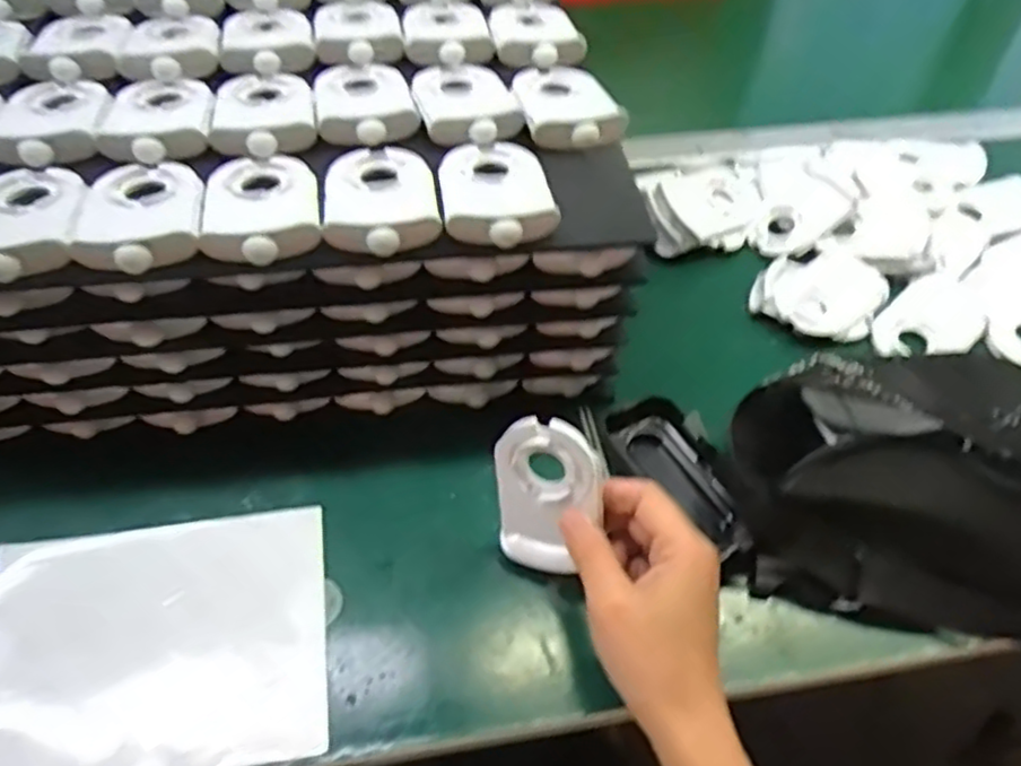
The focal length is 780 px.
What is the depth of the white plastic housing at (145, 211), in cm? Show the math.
Edge pixels: (74, 225), (199, 224)
Actual size: about 6.2 cm
Size in pixels = sqrt((199 - 74)^2 + (225 - 224)^2) = 125 px
Depth = focal length * actual size / size in pixels = 780 * 6.2 / 125 = 38.7 cm
